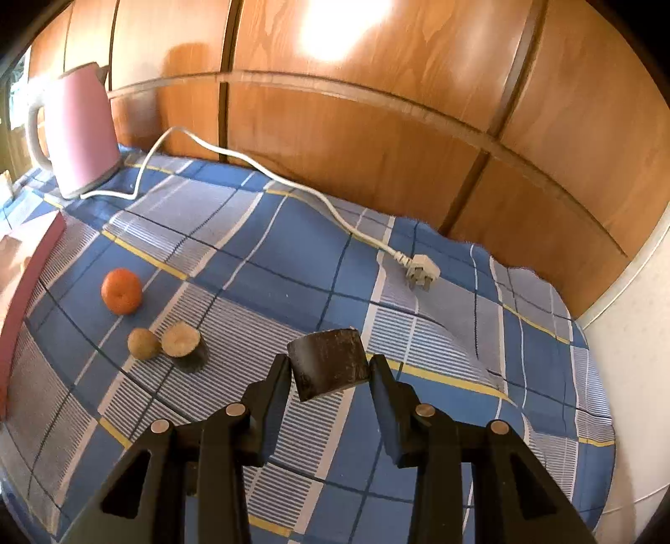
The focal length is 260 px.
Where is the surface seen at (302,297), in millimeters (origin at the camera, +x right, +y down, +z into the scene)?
(-25, 5, 236)

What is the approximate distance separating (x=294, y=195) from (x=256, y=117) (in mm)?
158

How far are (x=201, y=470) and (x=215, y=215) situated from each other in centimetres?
29.3

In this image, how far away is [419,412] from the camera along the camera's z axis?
0.244 feet

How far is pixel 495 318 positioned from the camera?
0.879 ft

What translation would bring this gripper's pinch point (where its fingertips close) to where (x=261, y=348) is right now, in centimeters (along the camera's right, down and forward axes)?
(-5.6, 0.8, 6.8)

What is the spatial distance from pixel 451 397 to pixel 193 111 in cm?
53.8

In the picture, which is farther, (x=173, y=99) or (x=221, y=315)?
(x=173, y=99)

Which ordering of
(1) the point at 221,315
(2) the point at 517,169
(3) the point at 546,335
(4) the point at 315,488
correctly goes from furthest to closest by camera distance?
(3) the point at 546,335 → (2) the point at 517,169 → (1) the point at 221,315 → (4) the point at 315,488

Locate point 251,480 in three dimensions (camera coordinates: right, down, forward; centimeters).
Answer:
(-5.2, 12.6, 13.2)

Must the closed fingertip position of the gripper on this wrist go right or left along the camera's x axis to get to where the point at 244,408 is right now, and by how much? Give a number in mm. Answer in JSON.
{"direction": "left", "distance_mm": 29}

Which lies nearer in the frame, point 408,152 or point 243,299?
point 243,299

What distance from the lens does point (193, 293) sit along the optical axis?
0.213 meters

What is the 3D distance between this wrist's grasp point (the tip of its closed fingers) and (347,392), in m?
0.073

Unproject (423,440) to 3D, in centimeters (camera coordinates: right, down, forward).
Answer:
(2.9, 4.5, 6.6)

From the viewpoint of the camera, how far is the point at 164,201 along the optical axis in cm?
28.3

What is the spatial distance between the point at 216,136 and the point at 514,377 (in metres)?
0.548

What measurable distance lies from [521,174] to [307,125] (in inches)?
11.98

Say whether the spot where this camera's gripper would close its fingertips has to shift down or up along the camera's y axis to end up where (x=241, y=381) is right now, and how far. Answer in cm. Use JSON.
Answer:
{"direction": "down", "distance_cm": 3.1}

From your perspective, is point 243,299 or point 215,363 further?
point 243,299

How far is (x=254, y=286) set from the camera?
23.2 cm

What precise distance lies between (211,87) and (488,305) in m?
0.517

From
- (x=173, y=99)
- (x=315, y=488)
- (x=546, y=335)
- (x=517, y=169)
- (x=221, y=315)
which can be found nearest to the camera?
(x=315, y=488)

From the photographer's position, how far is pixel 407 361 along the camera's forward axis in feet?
0.677

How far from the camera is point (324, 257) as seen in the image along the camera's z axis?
0.817 feet

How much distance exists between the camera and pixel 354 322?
0.740ft

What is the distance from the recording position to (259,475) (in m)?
0.136
